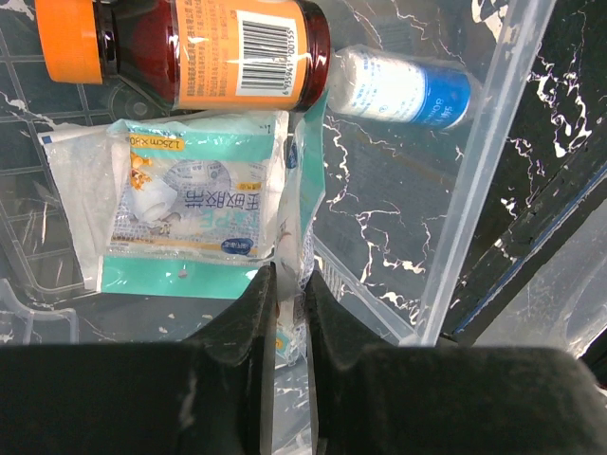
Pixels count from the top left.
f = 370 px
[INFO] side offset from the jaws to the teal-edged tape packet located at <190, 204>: 48 mm to the left.
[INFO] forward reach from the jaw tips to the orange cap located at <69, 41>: 37 mm.
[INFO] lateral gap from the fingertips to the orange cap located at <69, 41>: 69 mm to the left.
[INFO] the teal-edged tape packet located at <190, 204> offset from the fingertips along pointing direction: 39 mm.
